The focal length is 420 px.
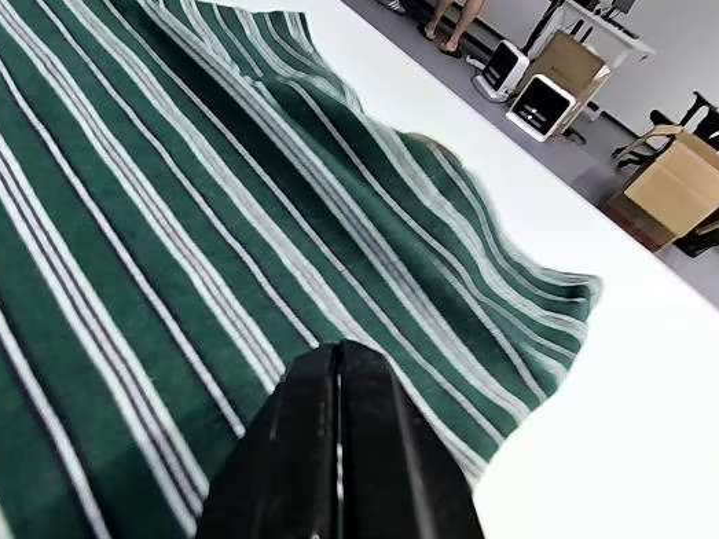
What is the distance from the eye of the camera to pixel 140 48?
245mm

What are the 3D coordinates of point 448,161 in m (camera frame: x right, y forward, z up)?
(0.057, 0.272, 0.068)

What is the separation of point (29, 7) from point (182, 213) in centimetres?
16.7

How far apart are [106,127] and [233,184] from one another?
2.26 inches

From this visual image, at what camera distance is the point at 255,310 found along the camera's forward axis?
0.154m

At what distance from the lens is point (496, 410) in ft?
0.570

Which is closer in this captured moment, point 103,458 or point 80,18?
point 103,458

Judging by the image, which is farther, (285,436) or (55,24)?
(55,24)

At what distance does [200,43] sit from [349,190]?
5.47 inches

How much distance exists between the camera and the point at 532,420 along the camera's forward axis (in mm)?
181

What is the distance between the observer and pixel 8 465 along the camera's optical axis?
95mm

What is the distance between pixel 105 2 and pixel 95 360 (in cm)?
25.3

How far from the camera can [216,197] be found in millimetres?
188

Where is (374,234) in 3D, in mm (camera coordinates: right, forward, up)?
(7, 210, 17)

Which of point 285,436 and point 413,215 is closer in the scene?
point 285,436

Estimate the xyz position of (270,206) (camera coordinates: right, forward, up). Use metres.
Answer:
(-0.042, 0.199, 0.029)

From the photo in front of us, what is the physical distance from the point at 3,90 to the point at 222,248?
0.112 m

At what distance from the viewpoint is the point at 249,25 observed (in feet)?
1.098

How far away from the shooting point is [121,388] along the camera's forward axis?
11.7 cm

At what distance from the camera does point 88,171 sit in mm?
164

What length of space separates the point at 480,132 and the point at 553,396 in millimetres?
276

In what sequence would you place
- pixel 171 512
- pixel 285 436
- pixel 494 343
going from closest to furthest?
pixel 285 436 → pixel 171 512 → pixel 494 343

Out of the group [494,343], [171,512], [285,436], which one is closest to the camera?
[285,436]
